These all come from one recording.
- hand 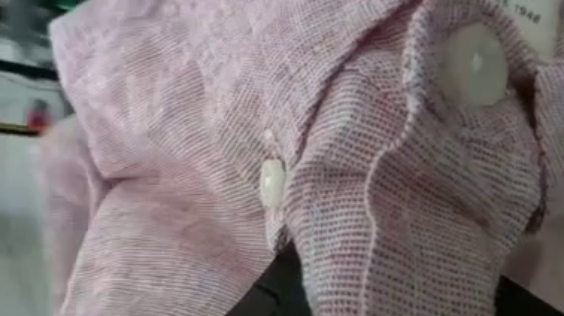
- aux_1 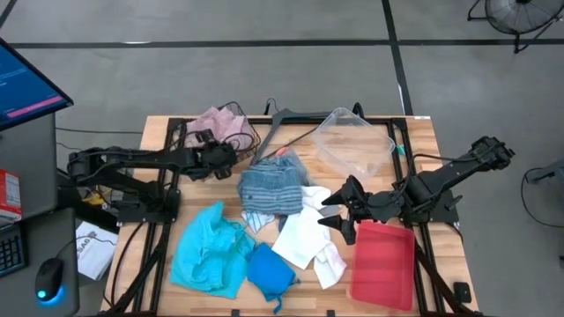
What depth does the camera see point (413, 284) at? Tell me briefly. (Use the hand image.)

Point (413, 284) sits about 2.5in away.

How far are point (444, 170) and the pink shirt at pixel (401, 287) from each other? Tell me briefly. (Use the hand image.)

Just about 0.9in.

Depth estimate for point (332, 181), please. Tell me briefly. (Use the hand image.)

About 3.0in from the camera.

